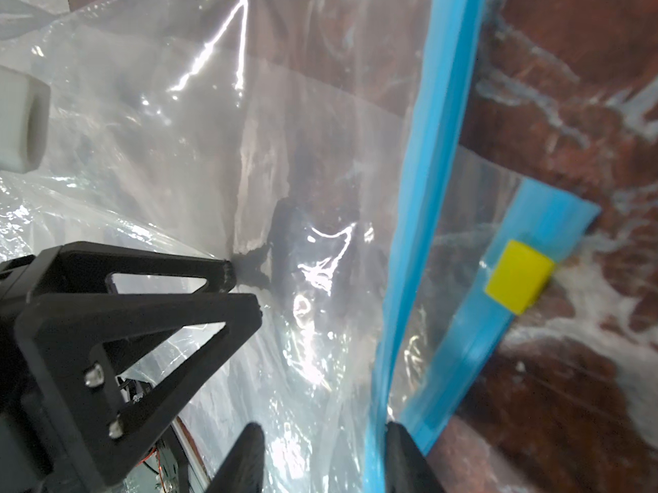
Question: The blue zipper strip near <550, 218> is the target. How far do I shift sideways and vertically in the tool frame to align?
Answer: Right: 0.049 meters / up: 0.059 meters.

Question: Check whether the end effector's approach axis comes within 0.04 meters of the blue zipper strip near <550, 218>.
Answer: No.

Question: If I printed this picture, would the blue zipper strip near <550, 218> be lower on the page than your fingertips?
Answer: No.

